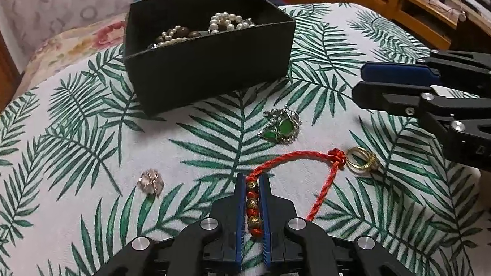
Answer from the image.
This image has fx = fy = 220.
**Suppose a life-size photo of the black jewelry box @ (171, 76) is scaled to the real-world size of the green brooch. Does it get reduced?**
yes

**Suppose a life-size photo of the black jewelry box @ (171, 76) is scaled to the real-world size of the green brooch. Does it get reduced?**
yes

